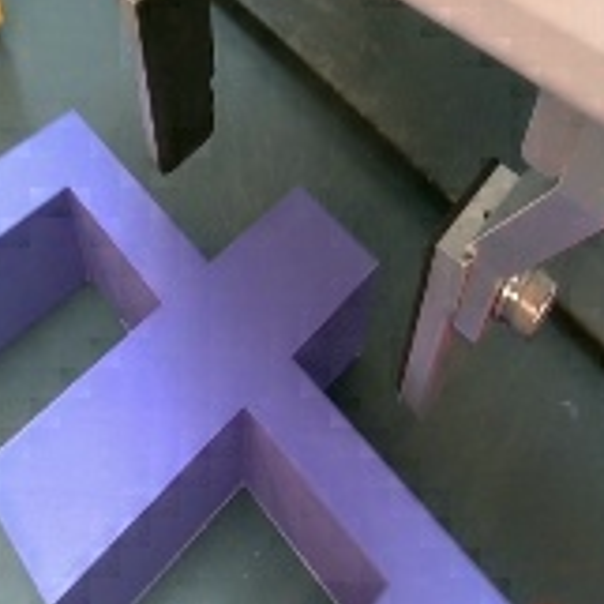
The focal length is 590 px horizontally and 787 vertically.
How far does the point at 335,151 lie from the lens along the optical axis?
0.729ft

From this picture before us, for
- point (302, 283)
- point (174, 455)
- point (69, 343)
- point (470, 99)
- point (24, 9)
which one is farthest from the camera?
point (24, 9)

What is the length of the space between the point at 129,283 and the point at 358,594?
0.085 meters

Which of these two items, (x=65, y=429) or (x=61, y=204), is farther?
(x=61, y=204)

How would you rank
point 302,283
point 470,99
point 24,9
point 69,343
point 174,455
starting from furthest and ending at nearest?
1. point 24,9
2. point 470,99
3. point 69,343
4. point 302,283
5. point 174,455

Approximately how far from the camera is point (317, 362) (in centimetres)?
15.5

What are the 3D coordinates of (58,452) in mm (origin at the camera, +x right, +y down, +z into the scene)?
(-53, 25, 123)

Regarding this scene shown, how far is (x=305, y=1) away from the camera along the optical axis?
231mm

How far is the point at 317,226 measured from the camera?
162mm

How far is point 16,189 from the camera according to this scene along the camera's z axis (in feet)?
0.521

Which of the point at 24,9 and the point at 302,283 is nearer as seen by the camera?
the point at 302,283

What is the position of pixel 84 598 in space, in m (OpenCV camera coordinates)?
(-0.045, 0.046, 0.116)

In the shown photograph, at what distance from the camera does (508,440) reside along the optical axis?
170 millimetres

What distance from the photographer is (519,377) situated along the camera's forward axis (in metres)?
0.181

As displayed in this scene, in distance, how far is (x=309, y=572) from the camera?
146 millimetres

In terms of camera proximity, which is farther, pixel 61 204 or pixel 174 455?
pixel 61 204

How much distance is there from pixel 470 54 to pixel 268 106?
0.246 ft

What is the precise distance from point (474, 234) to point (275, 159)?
4.53 inches

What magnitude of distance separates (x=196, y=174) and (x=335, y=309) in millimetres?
85

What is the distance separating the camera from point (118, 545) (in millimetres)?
117

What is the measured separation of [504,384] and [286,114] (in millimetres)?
111

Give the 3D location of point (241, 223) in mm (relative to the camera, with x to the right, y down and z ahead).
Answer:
(-21, -20, 202)

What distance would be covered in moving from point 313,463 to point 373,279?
0.154ft
